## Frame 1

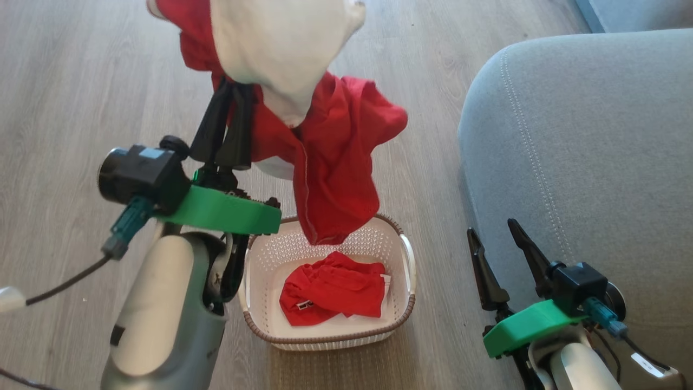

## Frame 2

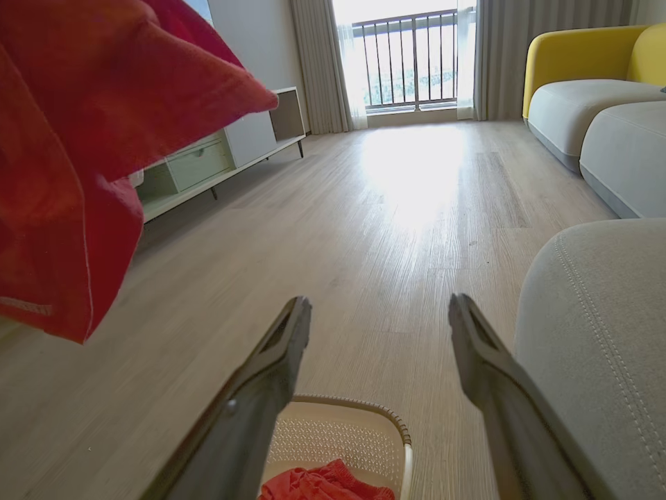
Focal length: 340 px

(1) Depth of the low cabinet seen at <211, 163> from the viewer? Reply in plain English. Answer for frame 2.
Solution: 5.7 feet, roughly.
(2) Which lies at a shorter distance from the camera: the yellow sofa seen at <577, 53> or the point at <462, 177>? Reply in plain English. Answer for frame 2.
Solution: Going with the point at <462, 177>.
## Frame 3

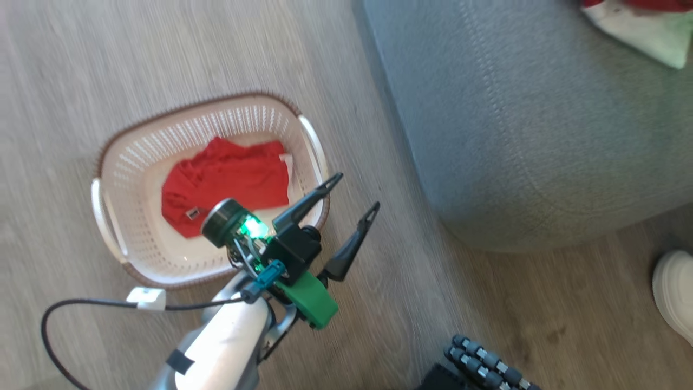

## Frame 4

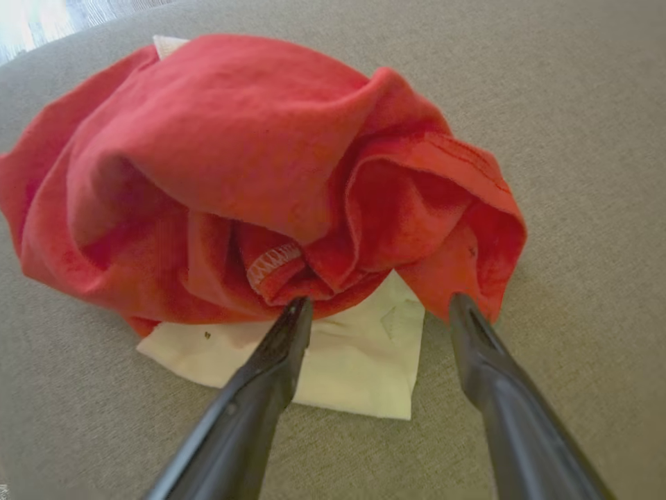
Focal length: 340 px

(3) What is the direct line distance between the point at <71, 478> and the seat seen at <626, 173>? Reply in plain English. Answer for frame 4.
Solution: 1.3 feet or so.
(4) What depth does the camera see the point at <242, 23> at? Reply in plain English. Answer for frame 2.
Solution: Around 8.1 feet.
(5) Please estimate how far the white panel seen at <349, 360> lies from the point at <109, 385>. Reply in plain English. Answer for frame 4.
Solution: My estimate is 0.4 feet.
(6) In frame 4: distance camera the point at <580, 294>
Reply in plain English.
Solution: Around 0.7 feet.
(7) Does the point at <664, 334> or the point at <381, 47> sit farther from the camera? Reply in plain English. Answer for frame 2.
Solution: The point at <381, 47> sits farther back.
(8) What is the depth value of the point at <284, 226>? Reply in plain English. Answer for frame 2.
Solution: 5.0 feet from the camera.
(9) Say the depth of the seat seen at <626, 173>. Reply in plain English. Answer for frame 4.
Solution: Roughly 0.8 feet.
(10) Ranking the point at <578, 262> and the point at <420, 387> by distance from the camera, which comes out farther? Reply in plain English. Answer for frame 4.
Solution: Farther: the point at <578, 262>
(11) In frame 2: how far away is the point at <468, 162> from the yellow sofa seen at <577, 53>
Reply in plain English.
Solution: It comes to 3.8 feet.
